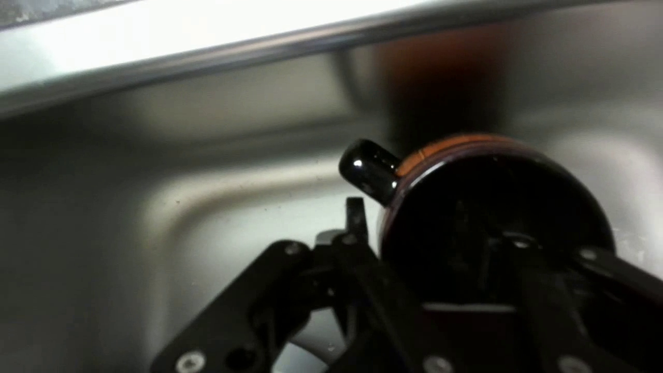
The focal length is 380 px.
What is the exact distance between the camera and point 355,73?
6.87 inches

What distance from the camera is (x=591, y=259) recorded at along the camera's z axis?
0.374 ft

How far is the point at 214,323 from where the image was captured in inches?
3.45

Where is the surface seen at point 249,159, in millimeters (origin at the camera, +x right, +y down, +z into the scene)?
(-58, -19, 260)

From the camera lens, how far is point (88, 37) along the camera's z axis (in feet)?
0.452

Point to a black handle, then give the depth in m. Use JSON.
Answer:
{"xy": [366, 171], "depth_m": 0.171}

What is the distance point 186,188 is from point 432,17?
0.689 ft

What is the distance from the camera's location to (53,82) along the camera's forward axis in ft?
0.466

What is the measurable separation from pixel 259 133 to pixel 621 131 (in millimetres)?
211

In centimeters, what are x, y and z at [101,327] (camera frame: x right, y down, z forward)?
(-16.0, 9.6, 26.2)

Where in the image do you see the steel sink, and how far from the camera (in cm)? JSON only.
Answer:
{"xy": [243, 228], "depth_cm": 27.5}

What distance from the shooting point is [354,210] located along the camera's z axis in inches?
5.98

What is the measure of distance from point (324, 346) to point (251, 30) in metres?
0.219

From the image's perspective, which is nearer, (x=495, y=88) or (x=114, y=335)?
(x=495, y=88)

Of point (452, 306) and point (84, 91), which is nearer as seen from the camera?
point (452, 306)

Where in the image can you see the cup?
[538,199]

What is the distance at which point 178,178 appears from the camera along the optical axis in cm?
26.8

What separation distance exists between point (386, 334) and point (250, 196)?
8.09 inches

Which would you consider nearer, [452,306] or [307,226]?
[452,306]

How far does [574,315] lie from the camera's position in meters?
0.085
